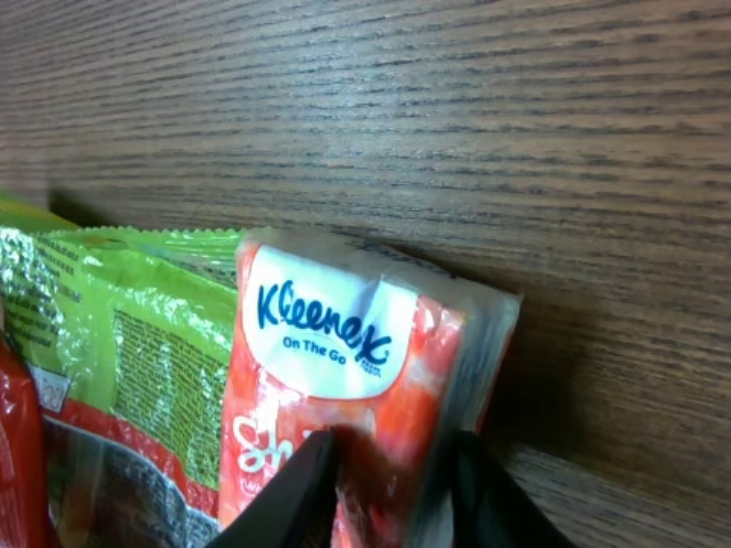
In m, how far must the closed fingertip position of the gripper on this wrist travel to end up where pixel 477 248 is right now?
0.04

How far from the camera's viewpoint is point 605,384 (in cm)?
8.9

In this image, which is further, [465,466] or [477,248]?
[477,248]

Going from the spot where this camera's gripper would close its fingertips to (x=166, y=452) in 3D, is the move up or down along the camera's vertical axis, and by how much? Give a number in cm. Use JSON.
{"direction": "down", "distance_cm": 1.9}

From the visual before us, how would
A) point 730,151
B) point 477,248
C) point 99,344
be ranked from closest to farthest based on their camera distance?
point 730,151 → point 477,248 → point 99,344

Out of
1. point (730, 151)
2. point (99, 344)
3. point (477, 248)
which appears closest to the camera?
point (730, 151)

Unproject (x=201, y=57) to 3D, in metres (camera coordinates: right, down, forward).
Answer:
(-0.044, -0.058, 0.134)

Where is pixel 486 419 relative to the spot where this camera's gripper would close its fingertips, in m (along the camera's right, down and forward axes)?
(0.020, -0.004, 0.009)

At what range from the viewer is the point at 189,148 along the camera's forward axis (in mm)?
143

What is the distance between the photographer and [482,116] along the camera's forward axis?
0.09 meters

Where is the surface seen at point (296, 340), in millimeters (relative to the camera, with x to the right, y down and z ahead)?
(-12, 12, 91)

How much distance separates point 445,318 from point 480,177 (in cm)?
3.4

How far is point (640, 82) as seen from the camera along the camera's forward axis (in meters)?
0.08

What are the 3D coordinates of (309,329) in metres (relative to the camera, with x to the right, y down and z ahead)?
(-0.010, 0.010, 0.089)

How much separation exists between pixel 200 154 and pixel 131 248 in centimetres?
3.5

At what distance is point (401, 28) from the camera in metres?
0.10

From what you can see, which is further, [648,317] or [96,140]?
[96,140]

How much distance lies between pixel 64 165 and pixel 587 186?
0.590 ft

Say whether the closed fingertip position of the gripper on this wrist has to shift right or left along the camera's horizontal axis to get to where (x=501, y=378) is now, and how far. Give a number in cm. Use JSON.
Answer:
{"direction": "right", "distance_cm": 2.3}

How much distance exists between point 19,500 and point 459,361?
0.16m

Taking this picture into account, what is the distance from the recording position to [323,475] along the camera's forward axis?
77 millimetres

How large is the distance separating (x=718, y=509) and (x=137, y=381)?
0.15 m

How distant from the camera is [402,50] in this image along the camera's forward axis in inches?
3.95

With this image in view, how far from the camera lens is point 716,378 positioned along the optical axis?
0.08m

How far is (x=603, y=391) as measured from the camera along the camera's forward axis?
8.9cm

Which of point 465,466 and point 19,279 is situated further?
point 19,279
